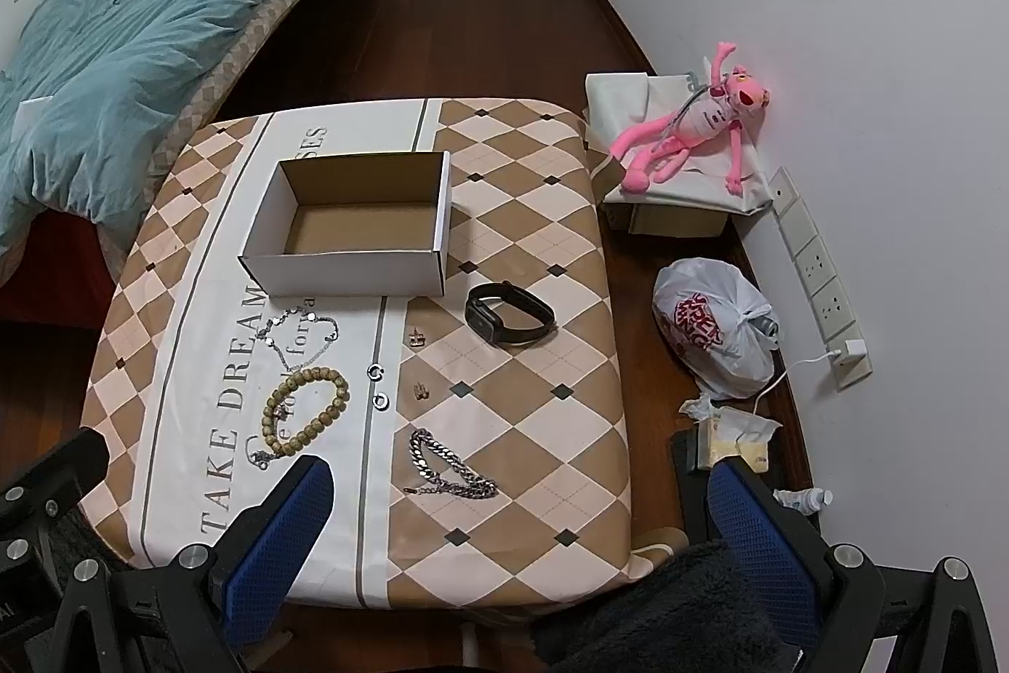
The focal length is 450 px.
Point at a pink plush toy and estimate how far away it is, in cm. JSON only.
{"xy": [732, 97], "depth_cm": 74.2}
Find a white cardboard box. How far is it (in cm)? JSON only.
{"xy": [340, 225], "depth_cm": 43.2}
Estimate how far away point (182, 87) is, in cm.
49.9
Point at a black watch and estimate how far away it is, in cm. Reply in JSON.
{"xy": [481, 317], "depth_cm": 36.5}
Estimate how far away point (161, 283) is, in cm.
38.7
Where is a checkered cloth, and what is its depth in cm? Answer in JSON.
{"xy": [533, 419], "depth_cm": 36.3}
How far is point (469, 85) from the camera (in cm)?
126.5
